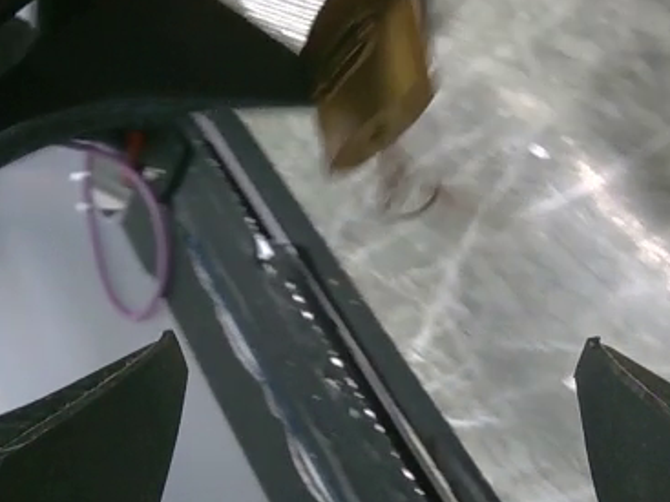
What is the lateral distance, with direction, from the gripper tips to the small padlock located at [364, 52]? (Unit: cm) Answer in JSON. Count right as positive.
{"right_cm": -0.7}
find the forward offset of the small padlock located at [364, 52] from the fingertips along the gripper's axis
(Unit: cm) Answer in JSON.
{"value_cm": 9.5}
